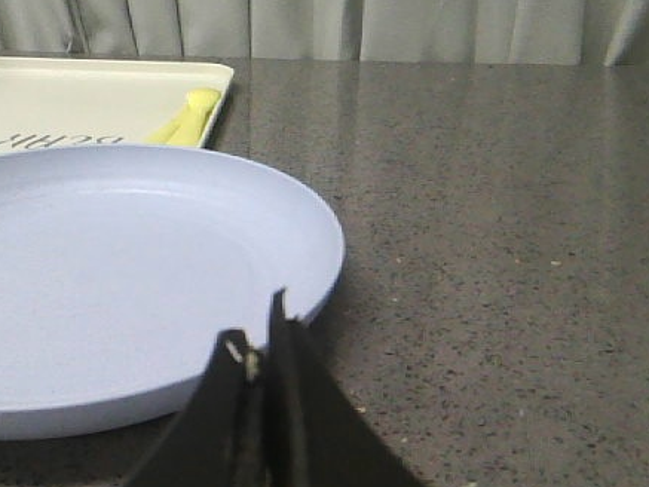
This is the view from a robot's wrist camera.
distance from fingertips to the plate seen at column 37, row 294 (cm): 22.4
